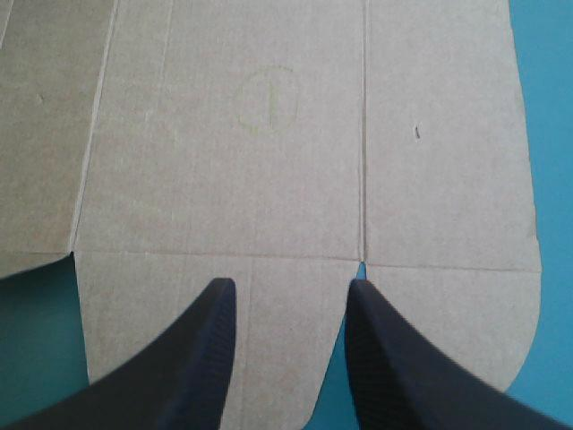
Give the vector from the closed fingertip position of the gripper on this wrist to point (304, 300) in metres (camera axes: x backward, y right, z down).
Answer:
(-0.137, 0.010, 0.030)

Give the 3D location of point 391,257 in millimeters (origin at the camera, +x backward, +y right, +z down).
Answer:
(-263, 63, 38)

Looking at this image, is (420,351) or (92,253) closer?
(420,351)

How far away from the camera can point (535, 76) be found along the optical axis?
29.0 cm

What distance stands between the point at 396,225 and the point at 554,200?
9.4cm

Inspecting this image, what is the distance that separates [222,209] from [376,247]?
0.098m

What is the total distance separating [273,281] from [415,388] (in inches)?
7.68

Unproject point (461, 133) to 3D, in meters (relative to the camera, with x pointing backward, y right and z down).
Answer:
(-0.283, 0.112, -0.039)

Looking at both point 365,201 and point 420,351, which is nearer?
point 420,351

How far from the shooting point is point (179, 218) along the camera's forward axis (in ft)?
0.915

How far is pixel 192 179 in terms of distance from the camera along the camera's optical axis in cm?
28.6

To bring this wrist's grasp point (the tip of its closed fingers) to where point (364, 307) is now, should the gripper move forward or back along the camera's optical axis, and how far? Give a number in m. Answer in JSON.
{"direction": "back", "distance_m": 0.022}

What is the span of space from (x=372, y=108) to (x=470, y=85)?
6.6 cm

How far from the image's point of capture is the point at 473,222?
10.44 inches

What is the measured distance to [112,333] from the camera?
0.854ft

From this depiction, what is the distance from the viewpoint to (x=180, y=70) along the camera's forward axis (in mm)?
313

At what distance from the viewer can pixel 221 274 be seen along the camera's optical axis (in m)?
0.267

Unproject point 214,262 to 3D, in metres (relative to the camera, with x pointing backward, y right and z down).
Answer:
(-0.269, -0.043, 0.041)

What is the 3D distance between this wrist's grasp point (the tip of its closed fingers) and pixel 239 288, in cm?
14.6

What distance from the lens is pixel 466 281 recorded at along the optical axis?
0.837ft

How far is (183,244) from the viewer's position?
0.274m

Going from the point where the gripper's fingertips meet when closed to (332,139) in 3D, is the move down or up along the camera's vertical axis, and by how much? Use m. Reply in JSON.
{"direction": "up", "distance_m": 0.068}

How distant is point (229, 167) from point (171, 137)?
46mm

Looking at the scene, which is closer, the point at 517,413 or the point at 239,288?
the point at 517,413

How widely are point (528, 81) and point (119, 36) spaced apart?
0.932 feet
